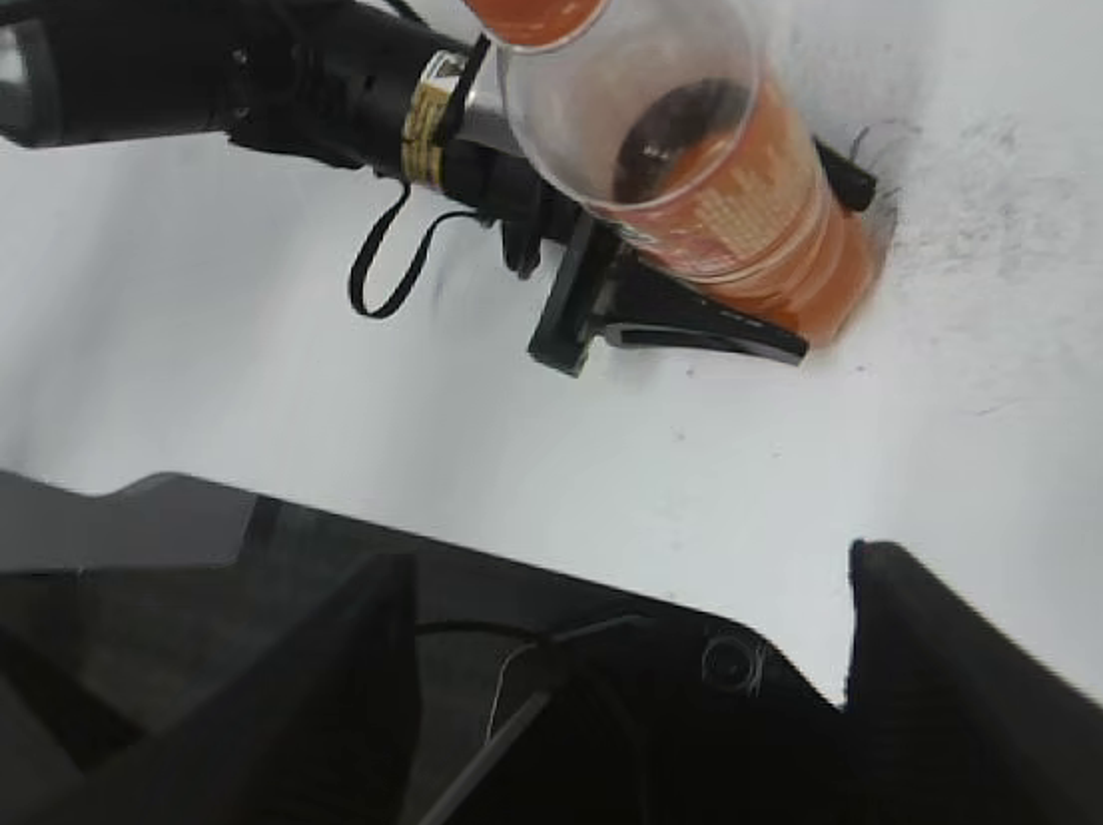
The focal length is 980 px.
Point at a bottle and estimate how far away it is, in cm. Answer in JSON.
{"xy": [649, 108], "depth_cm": 20.4}
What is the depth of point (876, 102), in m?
0.386
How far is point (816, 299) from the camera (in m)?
0.329
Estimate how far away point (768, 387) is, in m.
0.386
